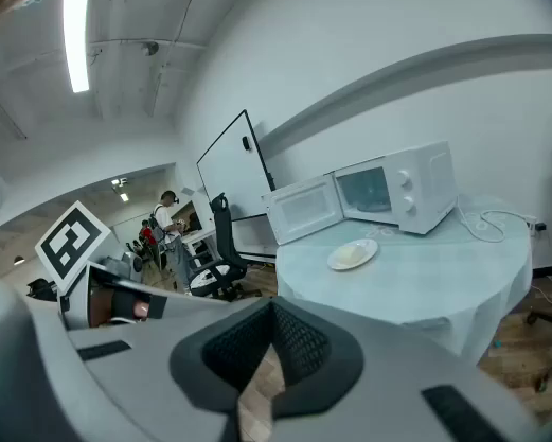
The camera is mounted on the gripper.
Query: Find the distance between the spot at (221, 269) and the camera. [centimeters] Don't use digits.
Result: one hundred forty-three centimetres
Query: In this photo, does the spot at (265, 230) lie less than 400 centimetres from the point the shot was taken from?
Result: yes
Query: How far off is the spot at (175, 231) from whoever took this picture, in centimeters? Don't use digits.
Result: two hundred twenty-two centimetres
